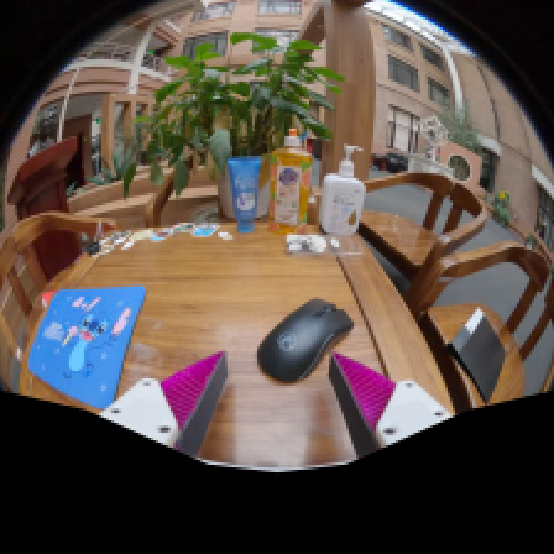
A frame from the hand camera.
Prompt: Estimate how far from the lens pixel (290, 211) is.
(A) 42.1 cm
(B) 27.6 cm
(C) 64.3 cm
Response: (A) 42.1 cm

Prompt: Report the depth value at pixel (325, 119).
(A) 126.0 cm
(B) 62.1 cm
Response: (A) 126.0 cm

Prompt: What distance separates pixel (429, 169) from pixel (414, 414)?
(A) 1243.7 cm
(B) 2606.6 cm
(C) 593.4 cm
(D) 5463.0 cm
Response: (C) 593.4 cm

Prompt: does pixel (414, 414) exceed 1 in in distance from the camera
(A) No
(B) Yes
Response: (B) Yes

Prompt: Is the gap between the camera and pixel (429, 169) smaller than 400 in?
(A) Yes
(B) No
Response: (A) Yes

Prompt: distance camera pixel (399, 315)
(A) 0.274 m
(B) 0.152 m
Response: (A) 0.274 m

